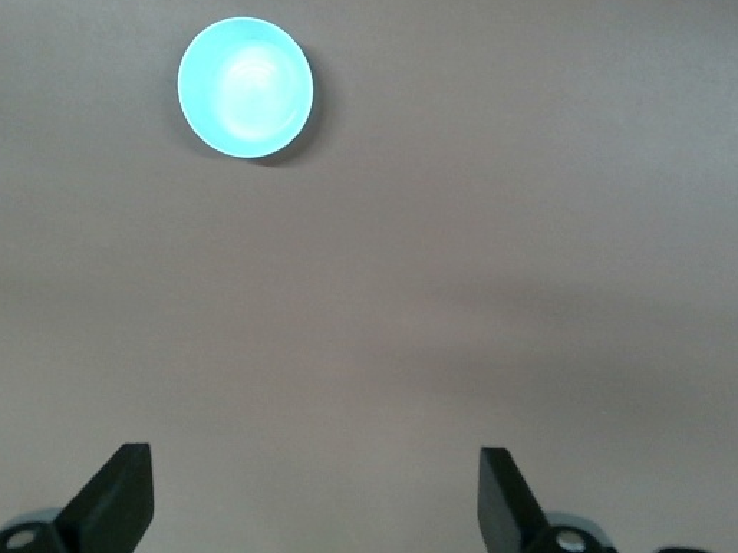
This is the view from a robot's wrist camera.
1. Gripper-to-blue bowl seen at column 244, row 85 alignment offset, please. Report lengths in inches.
Left by 3.7 in and up by 7.0 in.
2. how far till the fingertips are even with the blue bowl
Report lengths in inches.
About 15.3 in.
